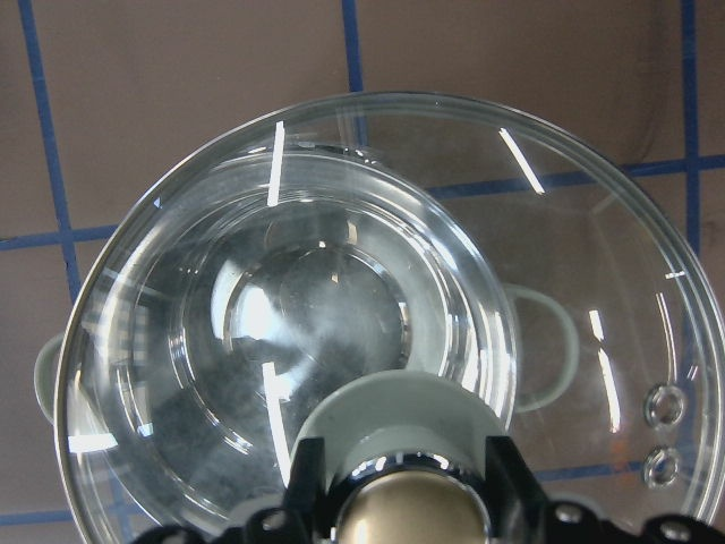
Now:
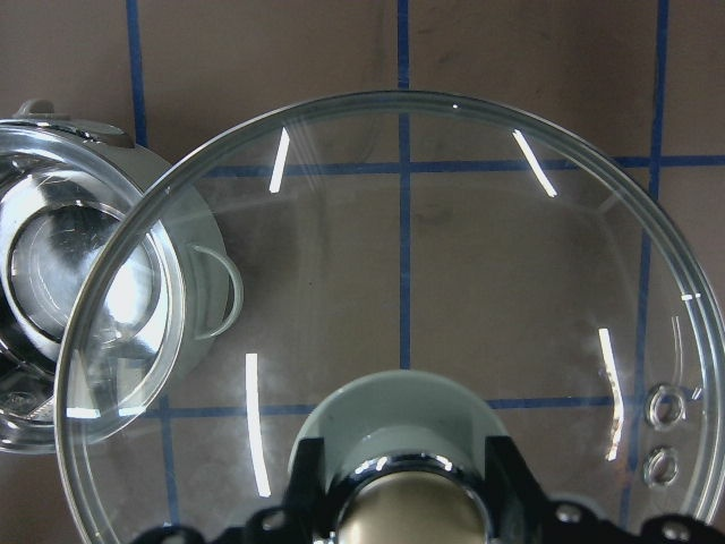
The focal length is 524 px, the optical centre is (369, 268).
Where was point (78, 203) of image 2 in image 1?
[313, 245]
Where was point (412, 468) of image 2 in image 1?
moved
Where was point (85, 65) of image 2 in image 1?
[292, 74]
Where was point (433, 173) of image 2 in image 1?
out of view
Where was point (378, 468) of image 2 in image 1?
moved
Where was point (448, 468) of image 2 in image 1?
moved
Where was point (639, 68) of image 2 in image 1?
out of view
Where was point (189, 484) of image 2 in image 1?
out of view
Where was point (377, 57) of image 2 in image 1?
[656, 29]
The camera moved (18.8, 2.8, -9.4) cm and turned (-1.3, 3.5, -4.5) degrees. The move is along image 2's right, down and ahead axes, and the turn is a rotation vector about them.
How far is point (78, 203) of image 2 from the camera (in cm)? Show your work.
Match in image 1: (313, 245)
Lens distortion: small
With the camera's turn undone = (313, 245) rotated by (1.3, -3.5, 4.5) degrees = (283, 227)
Parallax in x = 283 - 78 = 205 px
Pixels from centre = 283 - 369 = -86 px
Depth = (focal length · move right - pixels from centre · move ahead) / parallax = (524 · 18.8 - (-86) · (-9.4)) / 205 = (9851.2 - 808.4) / 205 = 9042.8 / 205 = 44.1 cm
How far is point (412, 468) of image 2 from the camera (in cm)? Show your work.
Match in image 1: it moved, so can't triangulate
Estimated depth ≈ 13.4 cm
